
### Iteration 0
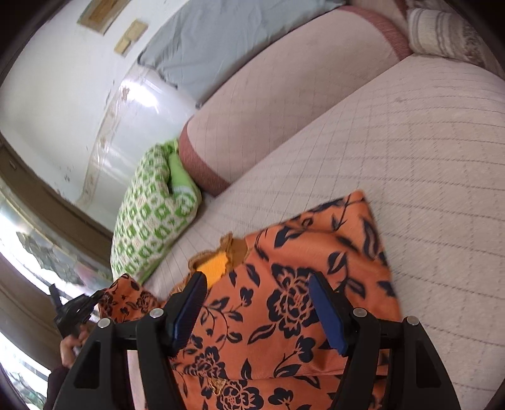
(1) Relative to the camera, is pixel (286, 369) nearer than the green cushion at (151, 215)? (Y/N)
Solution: Y

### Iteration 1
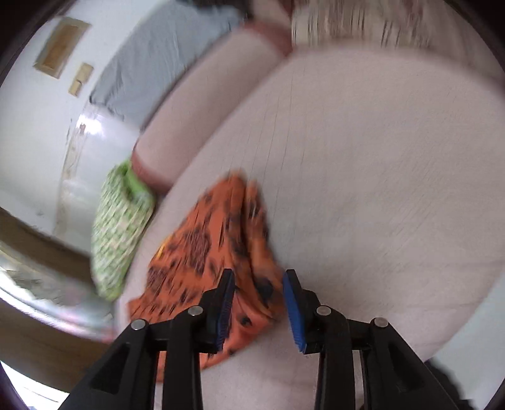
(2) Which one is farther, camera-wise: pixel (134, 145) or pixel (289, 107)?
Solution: pixel (134, 145)

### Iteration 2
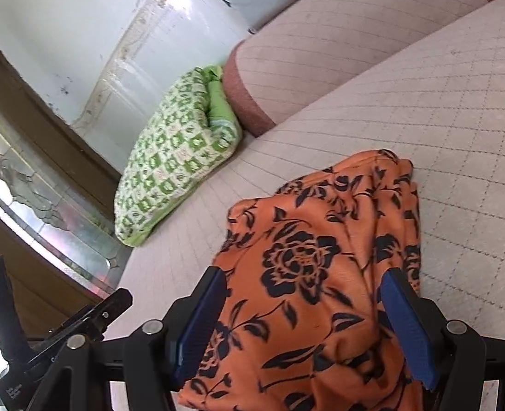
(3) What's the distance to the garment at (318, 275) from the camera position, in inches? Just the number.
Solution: 8.1
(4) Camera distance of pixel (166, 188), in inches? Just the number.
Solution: 29.0
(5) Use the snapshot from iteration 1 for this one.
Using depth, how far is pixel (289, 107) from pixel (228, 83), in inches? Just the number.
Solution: 12.4
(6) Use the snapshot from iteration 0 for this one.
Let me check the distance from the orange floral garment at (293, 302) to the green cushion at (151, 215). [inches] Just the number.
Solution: 17.7
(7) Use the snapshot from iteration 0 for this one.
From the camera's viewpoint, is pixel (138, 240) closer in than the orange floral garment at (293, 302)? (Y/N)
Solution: N
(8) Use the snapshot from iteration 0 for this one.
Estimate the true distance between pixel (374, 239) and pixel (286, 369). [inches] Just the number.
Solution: 5.3
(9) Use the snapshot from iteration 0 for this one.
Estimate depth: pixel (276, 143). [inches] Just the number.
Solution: 18.3
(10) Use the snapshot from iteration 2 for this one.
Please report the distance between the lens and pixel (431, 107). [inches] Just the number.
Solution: 11.8
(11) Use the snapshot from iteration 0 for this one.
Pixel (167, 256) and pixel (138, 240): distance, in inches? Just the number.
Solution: 4.1
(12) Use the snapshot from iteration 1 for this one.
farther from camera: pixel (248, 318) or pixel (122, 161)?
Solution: pixel (122, 161)
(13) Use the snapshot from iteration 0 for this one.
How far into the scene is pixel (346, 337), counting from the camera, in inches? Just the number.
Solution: 2.4
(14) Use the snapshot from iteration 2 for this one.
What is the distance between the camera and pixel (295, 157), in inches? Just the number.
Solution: 19.0
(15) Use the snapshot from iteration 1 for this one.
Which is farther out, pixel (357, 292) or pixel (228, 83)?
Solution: pixel (228, 83)
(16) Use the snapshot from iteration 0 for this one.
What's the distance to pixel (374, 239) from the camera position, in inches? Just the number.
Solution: 5.6
